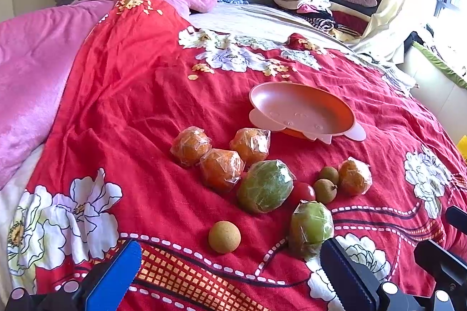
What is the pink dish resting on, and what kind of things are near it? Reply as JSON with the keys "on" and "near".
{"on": "red floral cloth", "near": "round fruit-like items, several wrapped in clear plastic"}
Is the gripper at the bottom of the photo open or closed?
Open
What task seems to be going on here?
The gripper seems to be about to pick up the fruit-like items, perhaps to put them in the pink dish.
I'm wondering whether the round tan fruit at pixel x=224, y=236 is less wide than 1.5 in.
Yes
What depth would a depth sensor at the camera report for the round tan fruit at pixel x=224, y=236 in inches? Leave out the unit.
6.5
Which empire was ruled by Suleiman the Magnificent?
The Ottoman Empire
